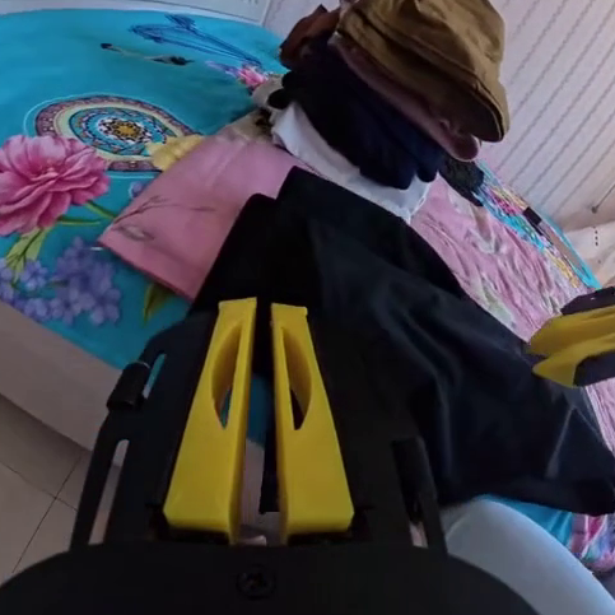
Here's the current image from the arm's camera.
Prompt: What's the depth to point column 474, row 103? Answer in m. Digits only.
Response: 0.378

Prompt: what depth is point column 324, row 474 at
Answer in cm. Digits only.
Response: 7.0

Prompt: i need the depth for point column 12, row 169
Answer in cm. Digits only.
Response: 24.8

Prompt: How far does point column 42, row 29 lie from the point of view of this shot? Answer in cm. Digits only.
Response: 41.3

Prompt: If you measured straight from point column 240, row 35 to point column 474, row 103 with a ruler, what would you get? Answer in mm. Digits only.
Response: 1257

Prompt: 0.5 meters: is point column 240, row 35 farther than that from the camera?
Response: yep

